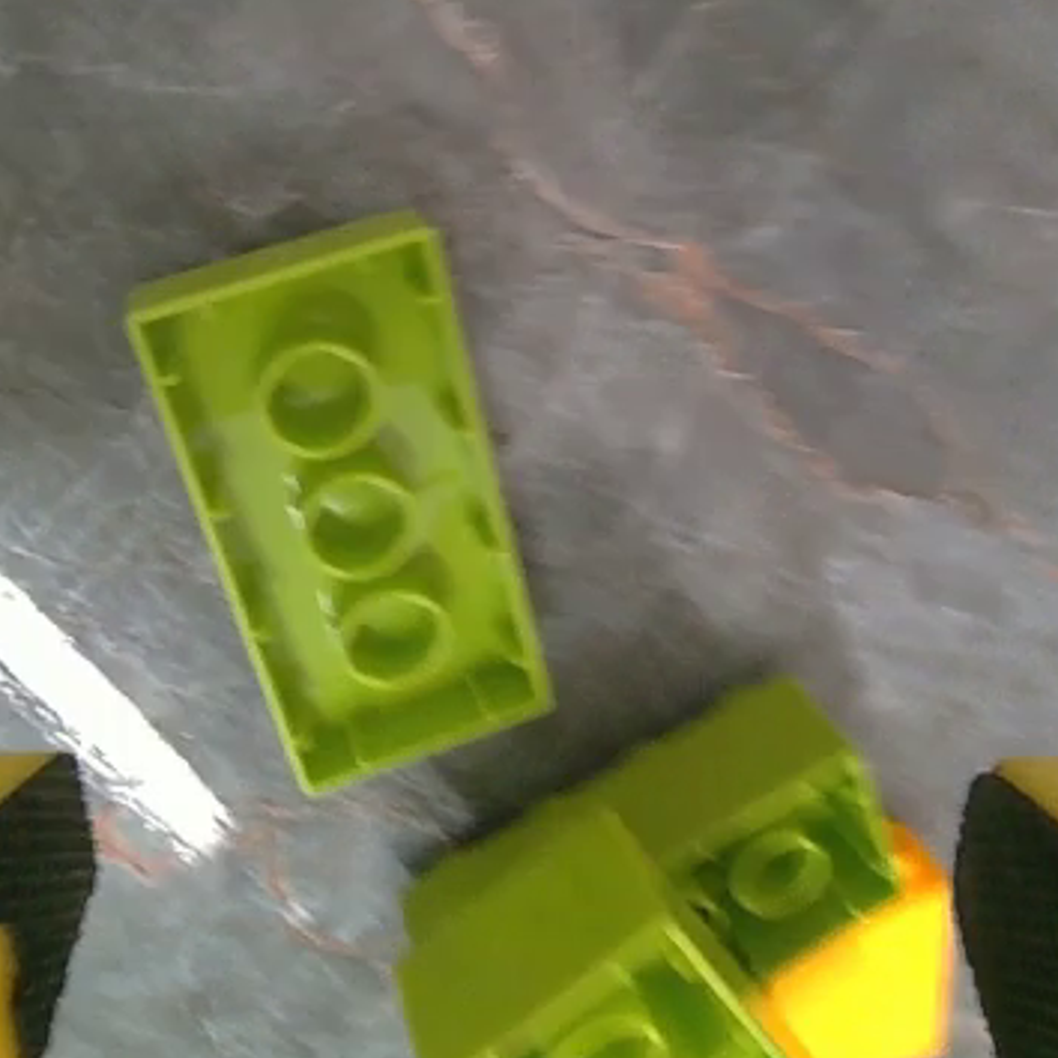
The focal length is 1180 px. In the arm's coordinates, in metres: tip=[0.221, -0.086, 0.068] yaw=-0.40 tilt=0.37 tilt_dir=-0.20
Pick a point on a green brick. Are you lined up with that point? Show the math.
Green brick: pixel (578, 978)
Spot straight below the gripper: (386, 551)
Gap right in the picture ~ 0.011 m
Gap up in the picture ~ -0.038 m
Picture right, in the arm's axes = (cos(yaw), sin(yaw)) = (cos(-0.40), sin(-0.40)) = (0.921, -0.389)
Picture up, in the arm's axes = (-sin(yaw), cos(yaw)) = (0.389, 0.921)
Move = gap right * picture right + gap up * picture up = 0.011 * (0.921, -0.389) + (-0.038) * (0.389, 0.921) = (-0.005, -0.039) m
New position = tip + move = (0.221, -0.086) + (-0.005, -0.039) = (0.216, -0.125) m
Distance to move = sqrt((-0.005)**2 + (-0.039)**2) = 0.039 m
Lined up (within 0.02 m)? 0.039 >= 0.02, so no
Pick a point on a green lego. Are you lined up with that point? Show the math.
Green lego: pixel (306, 372)
Spot straight below the gripper: (386, 551)
Gap right in the picture ~ -0.007 m
Gap up in the picture ~ 0.022 m
Picture right, in the arm's axes = (cos(yaw), sin(yaw)) = (cos(-0.40), sin(-0.40)) = (0.921, -0.389)
Picture up, in the arm's axes = (-sin(yaw), cos(yaw)) = (0.389, 0.921)
Move = gap right * picture right + gap up * picture up = -0.007 * (0.921, -0.389) + 0.022 * (0.389, 0.921) = (0.002, 0.023) m
New position = tip + move = (0.221, -0.086) + (0.002, 0.023) = (0.223, -0.063) m
Distance to move = sqrt(0.002**2 + 0.023**2) = 0.023 m
Lined up (within 0.02 m)? 0.023 >= 0.02, so no
